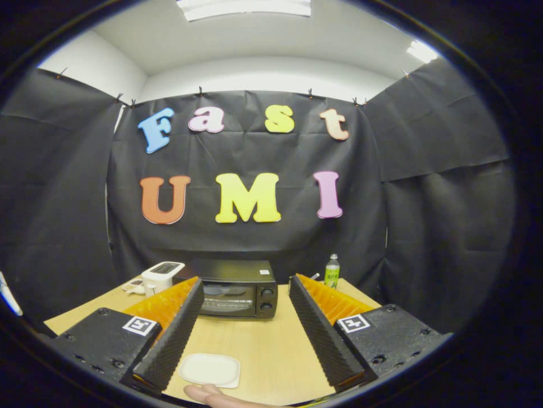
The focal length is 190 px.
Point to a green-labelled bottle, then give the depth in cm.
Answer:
[331, 271], 68.8 cm

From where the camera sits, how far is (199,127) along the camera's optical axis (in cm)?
105.0

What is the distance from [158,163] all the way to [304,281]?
1169 millimetres

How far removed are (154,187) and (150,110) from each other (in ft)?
2.485

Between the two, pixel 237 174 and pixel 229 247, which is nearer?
pixel 229 247

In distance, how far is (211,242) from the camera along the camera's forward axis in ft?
2.997

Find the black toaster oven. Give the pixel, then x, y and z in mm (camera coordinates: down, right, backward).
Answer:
(233, 289), at (287, -104, -484)

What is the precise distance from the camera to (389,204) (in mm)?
1031

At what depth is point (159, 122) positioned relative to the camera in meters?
1.030

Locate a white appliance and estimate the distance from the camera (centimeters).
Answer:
(163, 275), 53.4 centimeters

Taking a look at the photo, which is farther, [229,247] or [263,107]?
[263,107]

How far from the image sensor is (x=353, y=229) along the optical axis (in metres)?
1.052

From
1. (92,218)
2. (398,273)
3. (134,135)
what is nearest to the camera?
(92,218)

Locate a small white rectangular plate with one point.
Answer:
(210,370)

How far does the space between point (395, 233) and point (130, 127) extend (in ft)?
6.554

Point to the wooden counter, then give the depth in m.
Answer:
[270,345], 0.366 m

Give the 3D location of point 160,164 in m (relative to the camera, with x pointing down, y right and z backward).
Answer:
(-0.294, -0.673, -0.977)

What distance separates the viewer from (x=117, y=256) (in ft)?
2.572

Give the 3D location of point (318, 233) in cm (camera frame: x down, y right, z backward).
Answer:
(18.6, 26.4, -100.4)

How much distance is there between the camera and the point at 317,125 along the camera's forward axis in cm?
117.4

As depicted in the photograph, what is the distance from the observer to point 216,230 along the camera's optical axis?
93.9 cm

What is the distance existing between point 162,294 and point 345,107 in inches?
64.68
